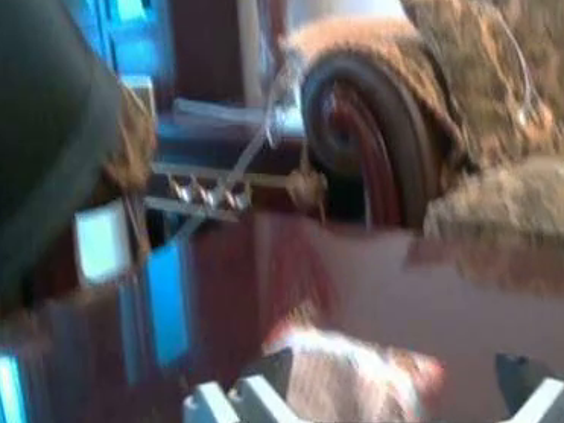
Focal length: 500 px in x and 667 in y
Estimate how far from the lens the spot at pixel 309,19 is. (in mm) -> 2177 mm
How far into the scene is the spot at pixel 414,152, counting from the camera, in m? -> 0.992 m
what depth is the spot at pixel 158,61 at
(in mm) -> 2189 mm
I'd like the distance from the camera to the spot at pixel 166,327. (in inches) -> 17.4 in
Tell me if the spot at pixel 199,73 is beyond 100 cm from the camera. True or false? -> true
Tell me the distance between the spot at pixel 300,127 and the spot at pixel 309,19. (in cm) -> 99.7 cm
